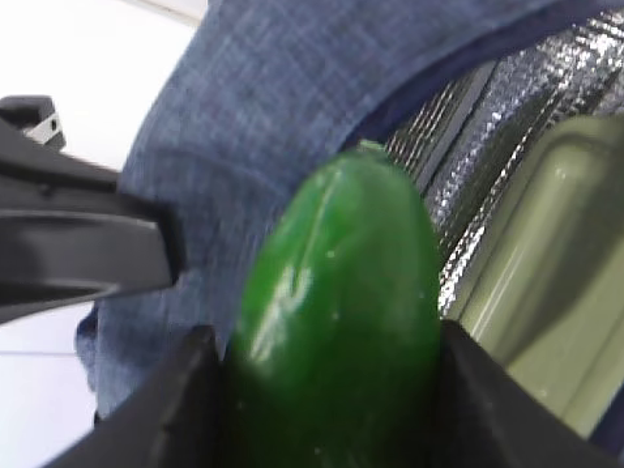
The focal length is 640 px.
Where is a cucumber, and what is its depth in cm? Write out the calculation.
Location: (332, 334)
Opposite edges: (230, 347), (435, 368)
Apparent size = √((435 − 230)² + (368 − 347)²) = 206 px
Real size ≈ 3.3 cm
Depth = focal length × real size / apparent size = 640 × 3.3 / 206 = 10.3 cm
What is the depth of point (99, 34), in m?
1.013
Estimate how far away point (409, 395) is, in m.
0.100
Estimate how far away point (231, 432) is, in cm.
10.3
